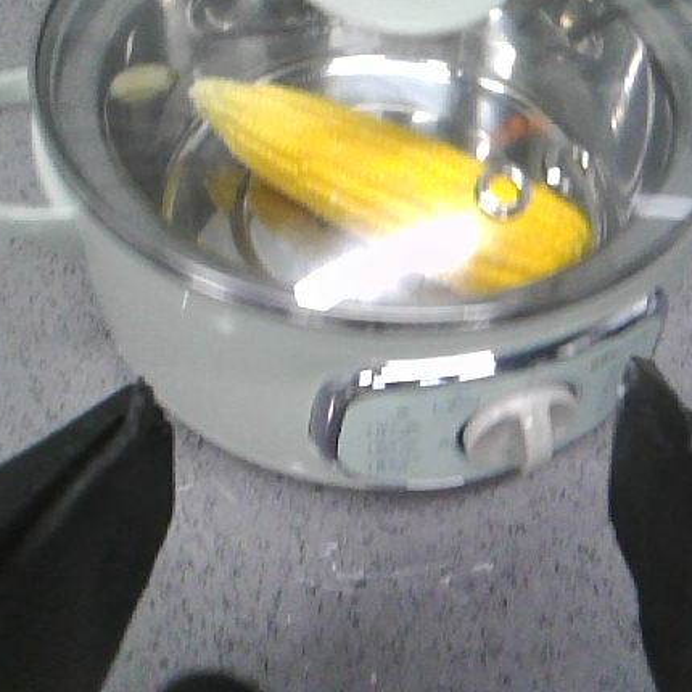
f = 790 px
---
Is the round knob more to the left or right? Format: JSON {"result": "right"}
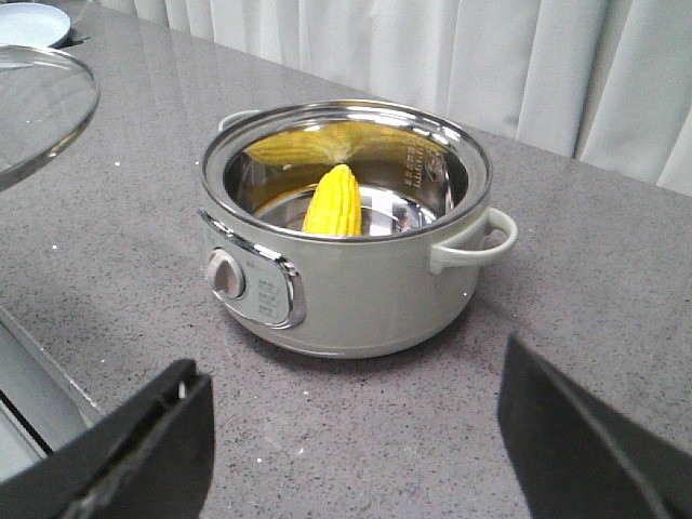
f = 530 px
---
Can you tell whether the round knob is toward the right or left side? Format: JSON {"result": "left"}
